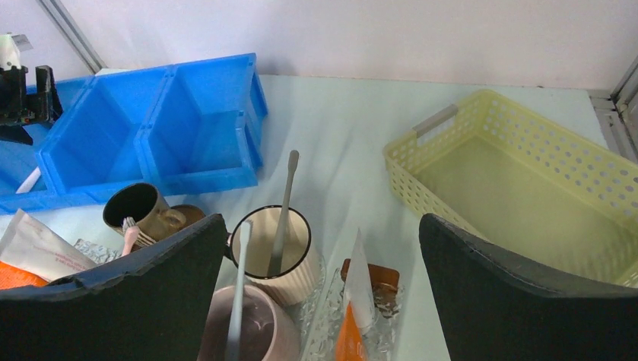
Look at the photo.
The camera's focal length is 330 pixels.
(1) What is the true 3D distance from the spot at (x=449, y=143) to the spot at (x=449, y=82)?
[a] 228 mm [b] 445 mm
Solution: a
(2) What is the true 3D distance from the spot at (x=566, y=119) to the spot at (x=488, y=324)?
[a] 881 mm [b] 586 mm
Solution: b
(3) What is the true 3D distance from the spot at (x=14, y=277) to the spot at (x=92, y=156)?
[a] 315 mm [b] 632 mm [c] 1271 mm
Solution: a
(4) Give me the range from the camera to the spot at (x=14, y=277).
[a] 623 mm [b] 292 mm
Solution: b
